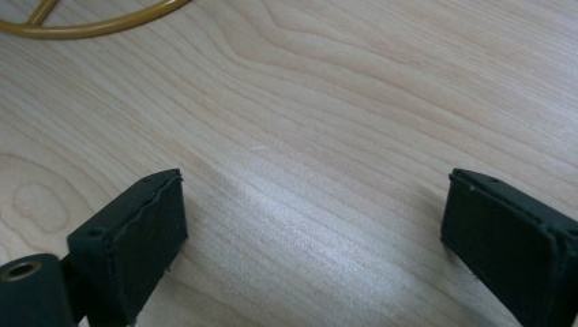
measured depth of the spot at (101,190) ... 105 mm
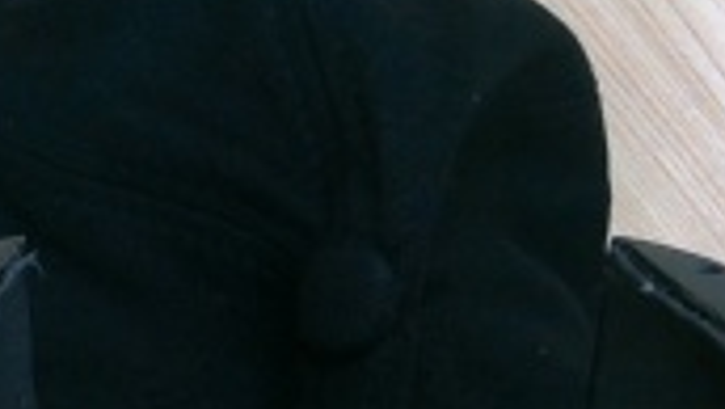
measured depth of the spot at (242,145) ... 146 mm
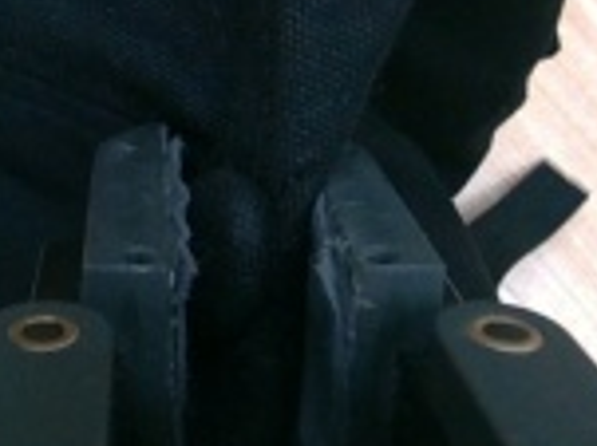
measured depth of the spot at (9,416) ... 60 mm
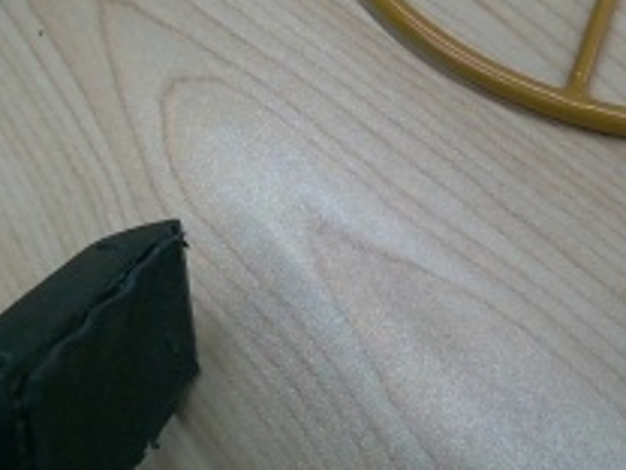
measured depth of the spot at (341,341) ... 102 mm
